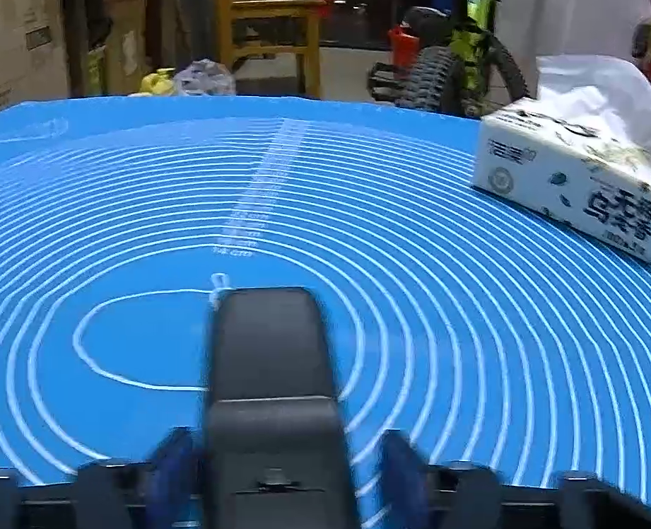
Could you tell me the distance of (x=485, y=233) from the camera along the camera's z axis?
11.58 inches

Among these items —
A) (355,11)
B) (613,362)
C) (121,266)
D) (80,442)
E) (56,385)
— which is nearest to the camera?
(80,442)

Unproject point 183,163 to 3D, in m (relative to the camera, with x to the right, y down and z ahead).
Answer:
(-0.099, -0.072, 0.358)

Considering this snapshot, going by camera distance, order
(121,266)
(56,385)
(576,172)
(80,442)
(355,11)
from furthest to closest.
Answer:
(355,11) > (576,172) > (121,266) > (56,385) > (80,442)

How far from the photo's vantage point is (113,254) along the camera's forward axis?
257 millimetres

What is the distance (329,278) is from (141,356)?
0.095 meters

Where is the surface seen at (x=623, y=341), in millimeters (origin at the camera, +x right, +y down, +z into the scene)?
(141, 32, 220)

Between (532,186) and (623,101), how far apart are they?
0.301ft

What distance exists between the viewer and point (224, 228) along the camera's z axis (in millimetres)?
282

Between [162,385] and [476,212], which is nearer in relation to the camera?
[162,385]

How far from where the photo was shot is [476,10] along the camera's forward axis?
87.3 centimetres

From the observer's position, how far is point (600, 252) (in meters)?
0.288

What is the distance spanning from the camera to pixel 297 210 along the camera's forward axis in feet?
0.999

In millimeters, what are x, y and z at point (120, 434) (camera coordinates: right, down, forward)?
(-70, 57, 164)

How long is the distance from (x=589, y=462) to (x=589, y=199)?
0.591ft

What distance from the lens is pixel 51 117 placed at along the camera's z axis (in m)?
0.465

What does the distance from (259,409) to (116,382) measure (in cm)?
7.6

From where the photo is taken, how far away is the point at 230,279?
9.56 inches

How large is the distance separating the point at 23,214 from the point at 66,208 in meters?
0.030

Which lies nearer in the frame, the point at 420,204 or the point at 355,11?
the point at 420,204

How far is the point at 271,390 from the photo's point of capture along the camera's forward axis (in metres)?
0.146

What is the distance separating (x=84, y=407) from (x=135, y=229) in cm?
13.0

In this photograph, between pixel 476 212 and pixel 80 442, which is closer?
pixel 80 442
